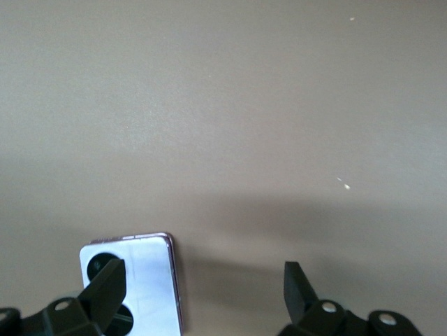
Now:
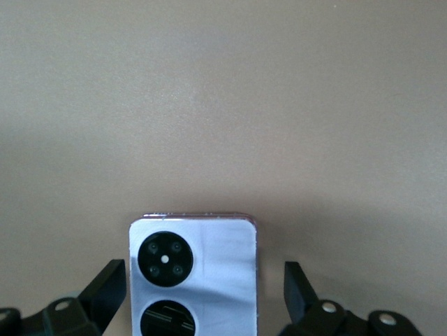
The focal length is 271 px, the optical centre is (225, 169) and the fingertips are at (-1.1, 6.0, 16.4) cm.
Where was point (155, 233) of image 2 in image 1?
[97, 254]
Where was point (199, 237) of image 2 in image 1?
[128, 254]
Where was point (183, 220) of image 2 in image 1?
[115, 243]
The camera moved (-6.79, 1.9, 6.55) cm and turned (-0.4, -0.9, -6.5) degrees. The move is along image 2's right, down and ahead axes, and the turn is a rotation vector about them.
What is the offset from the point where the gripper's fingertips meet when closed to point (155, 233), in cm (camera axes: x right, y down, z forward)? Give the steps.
Match in image 1: (97, 254)
Lens distortion: small
Corrected for the turn = (97, 254) rotated by (0.4, 0.9, 6.5) degrees = (94, 237)
Shift in x = 94 - 155 = -61 px
Pixels from centre = 94 - 225 = -131 px
Depth = (focal length * move right - pixels from centre * move ahead) / shift = (271 * (-6.79) - (-131) * 6.55) / (-61) = (-1840.09 - (-858.05)) / (-61) = -982.04 / (-61) = 16.1 cm
Right of the camera = (x - centre x) * depth / focal length = (155 - 225) * 16.1 / 271 = -4.2 cm
Down from the camera = (y - centre y) * depth / focal length = (233 - 169) * 16.1 / 271 = 3.8 cm
From the fingertips = (right, down, depth) - fingertips = (-4.2, 3.8, 16.1) - (-1.1, 6.0, 16.4) = (-3.1, -2.2, -0.3) cm
Between the fingers? no
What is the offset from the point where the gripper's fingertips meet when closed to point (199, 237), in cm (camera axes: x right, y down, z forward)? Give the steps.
Match in image 1: (128, 254)
Lens distortion: small
Corrected for the turn = (128, 254) rotated by (0.4, 0.9, 6.5) degrees = (124, 240)
Shift in x = 124 - 199 = -75 px
Pixels from centre = 124 - 225 = -101 px
Depth = (focal length * move right - pixels from centre * move ahead) / shift = (271 * (-6.79) - (-101) * 6.55) / (-75) = (-1840.09 - (-661.55)) / (-75) = -1178.54 / (-75) = 15.7 cm
Right of the camera = (x - centre x) * depth / focal length = (199 - 225) * 15.7 / 271 = -1.5 cm
Down from the camera = (y - centre y) * depth / focal length = (237 - 169) * 15.7 / 271 = 3.9 cm
From the fingertips = (right, down, depth) - fingertips = (-1.5, 3.9, 15.7) - (-1.1, 6.0, 16.4) = (-0.4, -2.1, -0.7) cm
Between the fingers? no
